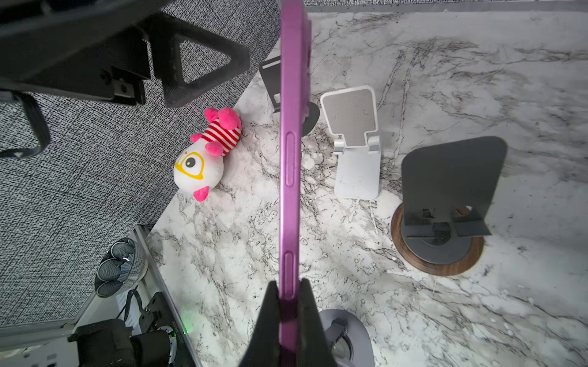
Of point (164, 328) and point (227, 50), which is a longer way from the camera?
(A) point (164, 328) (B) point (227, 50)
A
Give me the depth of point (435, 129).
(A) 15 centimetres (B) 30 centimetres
B
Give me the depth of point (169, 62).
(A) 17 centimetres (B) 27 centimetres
A
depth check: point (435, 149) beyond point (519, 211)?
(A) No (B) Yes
A
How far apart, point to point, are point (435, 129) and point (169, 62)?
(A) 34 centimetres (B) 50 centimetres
A
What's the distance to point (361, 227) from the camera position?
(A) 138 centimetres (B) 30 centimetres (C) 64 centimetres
B
